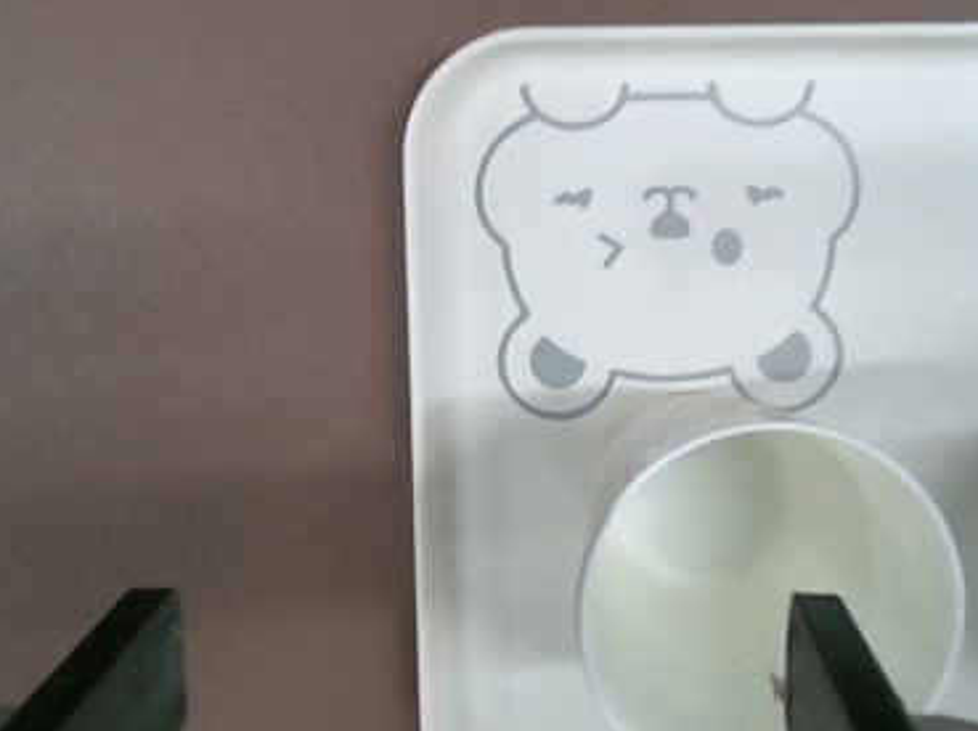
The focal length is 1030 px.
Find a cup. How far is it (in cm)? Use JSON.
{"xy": [767, 607], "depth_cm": 27.9}
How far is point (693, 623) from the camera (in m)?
0.27
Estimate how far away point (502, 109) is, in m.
0.27
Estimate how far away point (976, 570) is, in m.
0.28
